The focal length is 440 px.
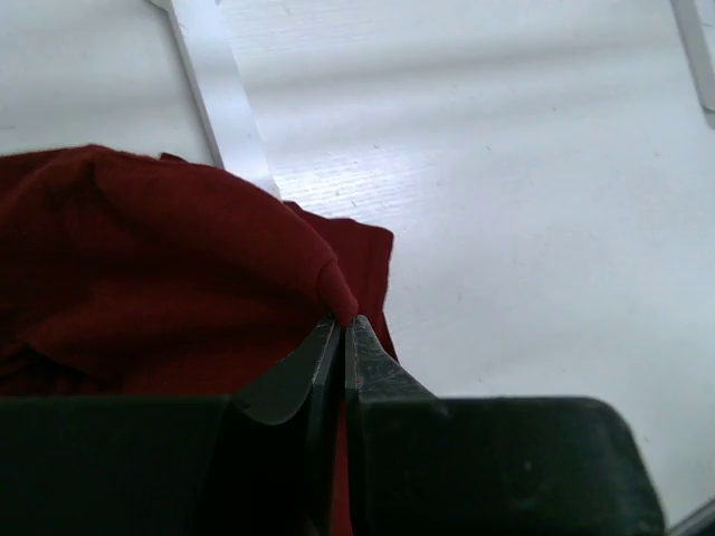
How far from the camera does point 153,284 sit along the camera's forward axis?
188mm

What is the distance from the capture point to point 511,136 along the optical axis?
1.233ft

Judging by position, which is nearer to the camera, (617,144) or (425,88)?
(425,88)

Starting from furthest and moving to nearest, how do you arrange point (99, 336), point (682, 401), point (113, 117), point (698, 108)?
point (698, 108)
point (682, 401)
point (113, 117)
point (99, 336)

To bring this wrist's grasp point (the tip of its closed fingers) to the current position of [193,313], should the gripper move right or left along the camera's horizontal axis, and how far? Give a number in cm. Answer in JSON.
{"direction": "left", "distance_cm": 6.4}

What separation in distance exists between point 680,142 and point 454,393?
0.361m

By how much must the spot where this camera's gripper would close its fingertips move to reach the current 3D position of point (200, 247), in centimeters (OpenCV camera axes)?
(-5.8, -2.7, 2.3)

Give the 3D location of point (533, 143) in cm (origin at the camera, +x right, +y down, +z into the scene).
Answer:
(15.2, -11.5, 38.2)

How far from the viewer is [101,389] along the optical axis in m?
0.211

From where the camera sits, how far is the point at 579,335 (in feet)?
1.203

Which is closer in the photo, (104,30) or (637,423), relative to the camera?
(104,30)

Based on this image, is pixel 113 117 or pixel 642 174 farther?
pixel 642 174

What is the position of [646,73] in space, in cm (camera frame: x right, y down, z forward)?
(29.2, -20.6, 44.2)

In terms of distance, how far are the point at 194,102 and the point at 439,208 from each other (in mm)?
192

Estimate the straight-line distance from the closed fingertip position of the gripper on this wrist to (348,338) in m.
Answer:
0.032

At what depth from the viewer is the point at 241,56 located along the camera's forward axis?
312 millimetres

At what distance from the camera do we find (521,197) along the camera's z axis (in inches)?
14.53

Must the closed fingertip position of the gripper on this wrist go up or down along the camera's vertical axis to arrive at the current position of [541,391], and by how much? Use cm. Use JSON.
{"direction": "down", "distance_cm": 7.7}

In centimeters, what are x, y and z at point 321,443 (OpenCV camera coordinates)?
(-0.8, 3.3, 8.5)

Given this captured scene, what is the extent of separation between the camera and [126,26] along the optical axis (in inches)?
11.42

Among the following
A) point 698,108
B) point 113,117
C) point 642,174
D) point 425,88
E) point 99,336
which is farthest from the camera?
point 698,108

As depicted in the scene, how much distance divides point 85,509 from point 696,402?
502mm

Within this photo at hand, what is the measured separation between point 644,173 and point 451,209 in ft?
0.722

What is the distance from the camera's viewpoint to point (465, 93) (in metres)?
0.368

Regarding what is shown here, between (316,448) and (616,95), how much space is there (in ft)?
1.566

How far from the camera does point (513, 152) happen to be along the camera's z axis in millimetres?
374

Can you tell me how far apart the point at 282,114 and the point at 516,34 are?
0.785 ft
